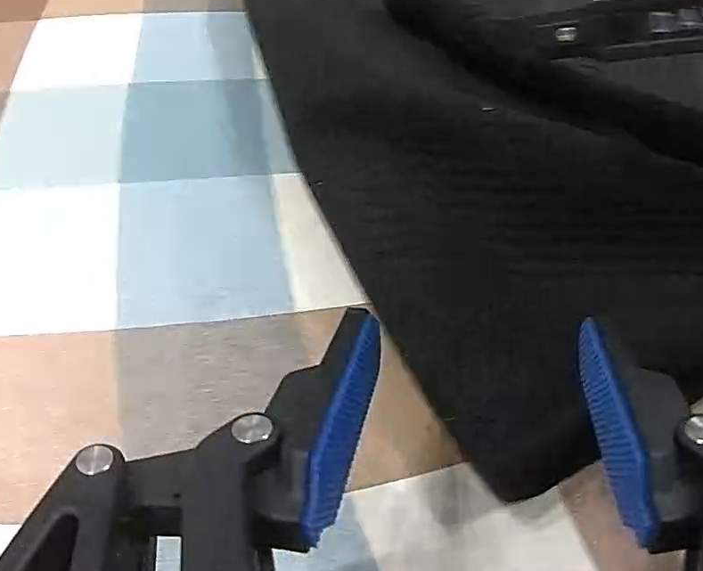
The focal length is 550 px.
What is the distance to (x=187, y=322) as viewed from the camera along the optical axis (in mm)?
199

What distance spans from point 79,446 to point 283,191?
0.455 feet

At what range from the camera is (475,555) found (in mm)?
166

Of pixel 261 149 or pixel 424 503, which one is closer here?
pixel 424 503

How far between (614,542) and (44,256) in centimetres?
24.1

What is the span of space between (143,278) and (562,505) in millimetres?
174

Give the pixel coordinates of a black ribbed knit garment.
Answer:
(539, 194)

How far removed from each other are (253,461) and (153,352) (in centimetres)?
12.4

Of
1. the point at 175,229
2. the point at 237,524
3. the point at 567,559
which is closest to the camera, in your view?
the point at 237,524

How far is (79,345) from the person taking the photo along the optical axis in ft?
0.60

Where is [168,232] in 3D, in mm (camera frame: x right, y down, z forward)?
(-76, -19, 218)

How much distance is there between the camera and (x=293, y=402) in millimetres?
94

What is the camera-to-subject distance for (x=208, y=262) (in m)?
0.21

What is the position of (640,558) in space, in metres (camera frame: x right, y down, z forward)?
(0.097, 0.107, 0.166)

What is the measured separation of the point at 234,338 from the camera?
0.20 m

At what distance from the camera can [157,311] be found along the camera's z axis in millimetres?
199

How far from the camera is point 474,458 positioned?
0.18m

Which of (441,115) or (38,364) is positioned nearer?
(38,364)
